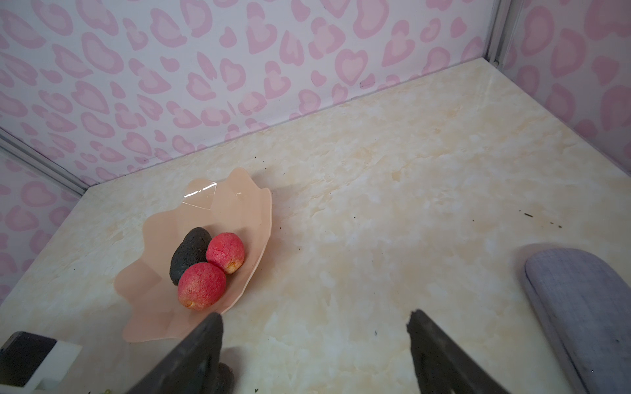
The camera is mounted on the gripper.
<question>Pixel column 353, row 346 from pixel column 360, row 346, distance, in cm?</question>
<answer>0.7 cm</answer>
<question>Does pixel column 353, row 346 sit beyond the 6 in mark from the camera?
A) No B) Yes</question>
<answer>B)</answer>
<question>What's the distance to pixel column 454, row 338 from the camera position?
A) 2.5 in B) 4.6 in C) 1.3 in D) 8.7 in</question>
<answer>D)</answer>
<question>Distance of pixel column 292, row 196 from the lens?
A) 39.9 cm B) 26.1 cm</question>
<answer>A)</answer>
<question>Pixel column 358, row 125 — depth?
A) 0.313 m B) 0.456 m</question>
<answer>B)</answer>
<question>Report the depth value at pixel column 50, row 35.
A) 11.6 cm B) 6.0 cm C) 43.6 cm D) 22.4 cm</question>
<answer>C)</answer>
